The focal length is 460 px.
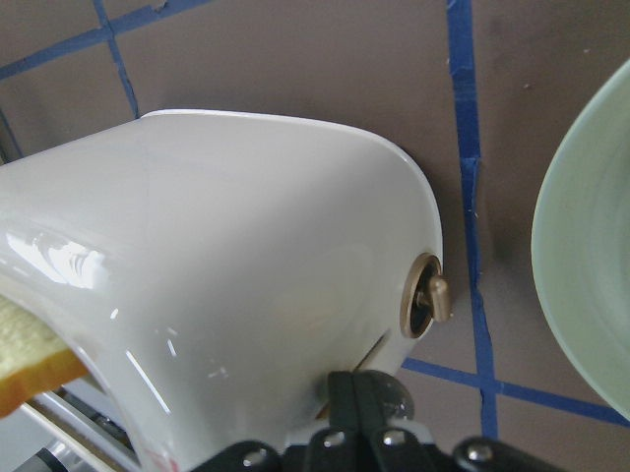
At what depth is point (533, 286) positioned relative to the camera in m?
0.222

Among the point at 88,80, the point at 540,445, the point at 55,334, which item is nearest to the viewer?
the point at 55,334

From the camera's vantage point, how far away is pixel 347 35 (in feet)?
0.719

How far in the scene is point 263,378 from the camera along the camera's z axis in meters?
0.142

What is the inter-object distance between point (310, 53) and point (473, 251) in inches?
5.16

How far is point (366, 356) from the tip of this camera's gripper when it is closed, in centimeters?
2.3

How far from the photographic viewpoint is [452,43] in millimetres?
194

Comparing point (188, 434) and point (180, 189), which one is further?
point (180, 189)

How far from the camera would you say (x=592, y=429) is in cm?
23.8

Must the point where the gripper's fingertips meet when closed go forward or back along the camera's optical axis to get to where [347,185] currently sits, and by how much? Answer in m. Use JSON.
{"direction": "forward", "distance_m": 0.025}

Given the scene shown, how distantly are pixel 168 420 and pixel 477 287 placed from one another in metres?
0.169

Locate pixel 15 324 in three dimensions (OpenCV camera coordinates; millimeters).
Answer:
(-107, 31, 161)

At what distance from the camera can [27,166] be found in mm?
211

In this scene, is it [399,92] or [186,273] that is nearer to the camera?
[186,273]

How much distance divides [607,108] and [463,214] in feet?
0.275

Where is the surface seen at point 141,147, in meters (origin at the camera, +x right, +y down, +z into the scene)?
(-0.085, -0.043, 0.221)

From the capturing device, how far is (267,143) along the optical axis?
0.214 m

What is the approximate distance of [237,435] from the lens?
13.6 centimetres

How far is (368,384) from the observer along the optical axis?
14.6 centimetres

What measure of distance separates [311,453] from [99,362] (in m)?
0.069

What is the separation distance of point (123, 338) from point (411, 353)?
20.1cm

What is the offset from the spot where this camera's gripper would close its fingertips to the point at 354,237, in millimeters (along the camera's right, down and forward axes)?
(3, -57, 16)

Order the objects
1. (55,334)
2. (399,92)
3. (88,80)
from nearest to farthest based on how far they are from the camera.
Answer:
1. (55,334)
2. (399,92)
3. (88,80)

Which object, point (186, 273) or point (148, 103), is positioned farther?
point (148, 103)

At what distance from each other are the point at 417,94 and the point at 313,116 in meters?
0.062

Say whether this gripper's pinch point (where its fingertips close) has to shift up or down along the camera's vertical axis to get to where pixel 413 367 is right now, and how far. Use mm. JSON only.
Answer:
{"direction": "down", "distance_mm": 26}

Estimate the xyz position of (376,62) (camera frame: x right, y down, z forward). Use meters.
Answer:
(0.028, -0.082, 0.217)
